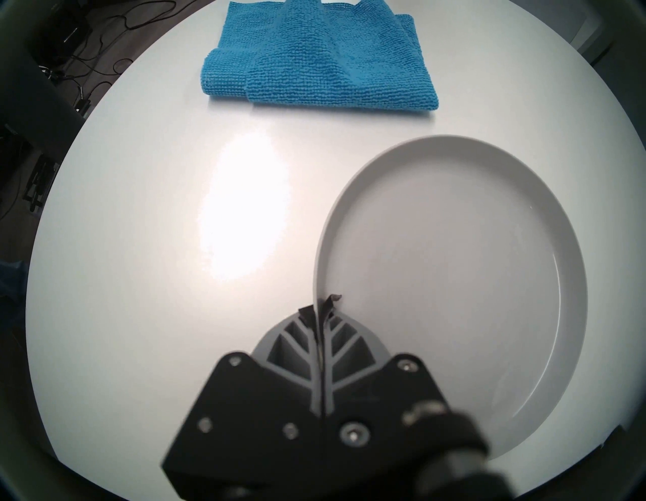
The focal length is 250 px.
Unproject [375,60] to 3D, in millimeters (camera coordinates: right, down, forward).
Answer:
(39, -127, 156)

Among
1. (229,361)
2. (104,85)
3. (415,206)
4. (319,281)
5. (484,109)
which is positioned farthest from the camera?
(104,85)

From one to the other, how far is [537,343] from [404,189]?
142 mm

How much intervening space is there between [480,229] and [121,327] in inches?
8.83

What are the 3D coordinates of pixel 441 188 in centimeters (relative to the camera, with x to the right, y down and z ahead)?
(7.8, -3.6, 15.2)

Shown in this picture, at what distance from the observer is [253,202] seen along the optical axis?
141 millimetres

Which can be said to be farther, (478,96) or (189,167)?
(478,96)

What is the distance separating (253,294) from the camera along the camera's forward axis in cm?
13.0

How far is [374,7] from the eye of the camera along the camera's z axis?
0.164m

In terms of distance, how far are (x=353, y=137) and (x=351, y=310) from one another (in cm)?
10.8

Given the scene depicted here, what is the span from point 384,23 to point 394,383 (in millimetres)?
229

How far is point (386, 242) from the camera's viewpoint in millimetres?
142

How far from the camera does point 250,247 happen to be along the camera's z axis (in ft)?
0.443

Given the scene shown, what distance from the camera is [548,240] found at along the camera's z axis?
153mm

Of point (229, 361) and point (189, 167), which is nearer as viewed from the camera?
point (229, 361)

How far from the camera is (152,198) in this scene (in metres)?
0.135

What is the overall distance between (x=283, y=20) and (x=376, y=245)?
15.8 centimetres

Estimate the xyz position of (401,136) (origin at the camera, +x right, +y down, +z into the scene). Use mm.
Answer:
(56, -73, 161)

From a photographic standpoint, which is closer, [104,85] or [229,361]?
[229,361]

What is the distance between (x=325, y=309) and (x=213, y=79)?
0.150 meters

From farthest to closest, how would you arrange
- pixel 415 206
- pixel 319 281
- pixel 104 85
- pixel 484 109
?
pixel 104 85 → pixel 484 109 → pixel 415 206 → pixel 319 281

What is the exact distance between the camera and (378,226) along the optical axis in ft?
0.467

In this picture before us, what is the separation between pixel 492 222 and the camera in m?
0.155
